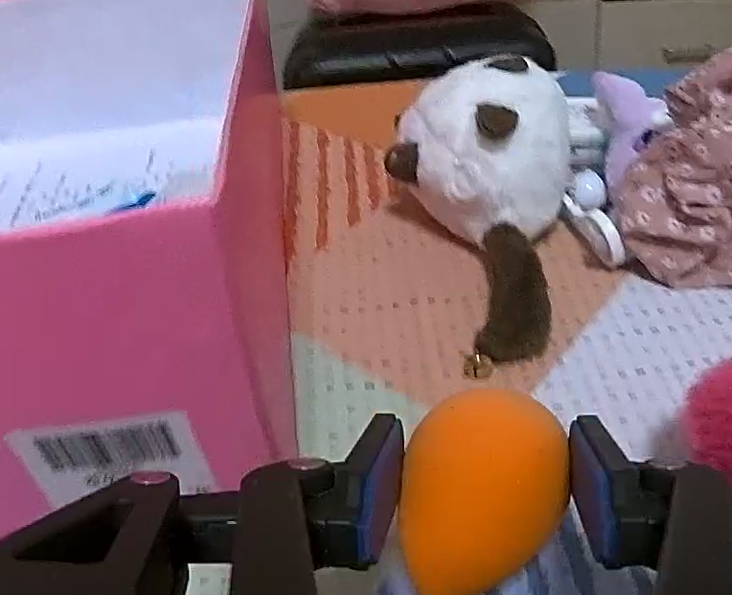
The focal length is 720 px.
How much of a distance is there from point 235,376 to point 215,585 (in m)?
0.07

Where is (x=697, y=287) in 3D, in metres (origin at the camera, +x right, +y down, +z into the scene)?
(0.130, -0.003, 0.262)

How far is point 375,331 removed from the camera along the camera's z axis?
10.35 inches

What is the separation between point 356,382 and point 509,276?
6.8cm

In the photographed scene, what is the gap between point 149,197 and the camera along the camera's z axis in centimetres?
34.7

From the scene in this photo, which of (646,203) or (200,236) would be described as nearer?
(200,236)

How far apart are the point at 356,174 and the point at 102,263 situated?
230 millimetres

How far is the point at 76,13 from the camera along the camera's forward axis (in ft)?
1.17

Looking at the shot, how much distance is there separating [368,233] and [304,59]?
0.63 m

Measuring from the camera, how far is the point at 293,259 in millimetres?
303

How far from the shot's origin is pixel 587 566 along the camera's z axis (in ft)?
0.58

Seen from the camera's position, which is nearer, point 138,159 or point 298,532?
point 298,532

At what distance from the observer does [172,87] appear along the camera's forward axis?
393mm

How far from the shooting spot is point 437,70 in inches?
33.85

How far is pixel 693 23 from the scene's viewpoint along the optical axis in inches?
42.16

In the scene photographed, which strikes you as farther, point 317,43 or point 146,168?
point 317,43

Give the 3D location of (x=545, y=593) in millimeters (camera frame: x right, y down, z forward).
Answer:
(45, 79, 173)

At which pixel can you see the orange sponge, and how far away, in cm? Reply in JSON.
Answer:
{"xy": [479, 510], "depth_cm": 14.5}
